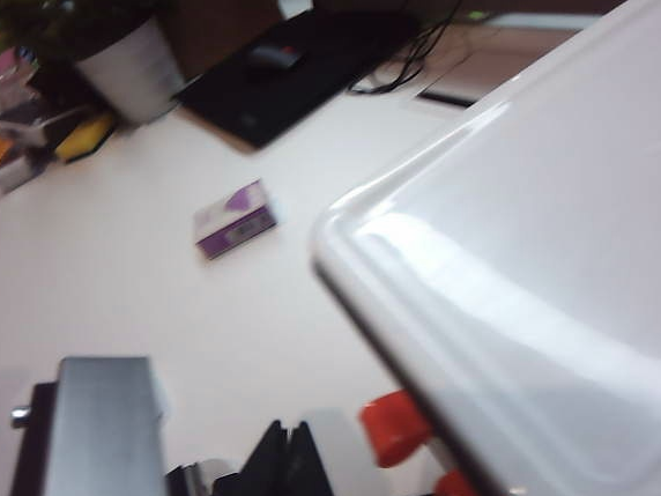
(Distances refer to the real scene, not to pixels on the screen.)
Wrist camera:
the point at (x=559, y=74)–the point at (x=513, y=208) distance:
7 cm
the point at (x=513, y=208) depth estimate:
14 cm
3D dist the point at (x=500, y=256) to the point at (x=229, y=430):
27 cm
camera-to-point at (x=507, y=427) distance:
10 cm
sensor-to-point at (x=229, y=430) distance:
34 cm
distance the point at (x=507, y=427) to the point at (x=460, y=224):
6 cm
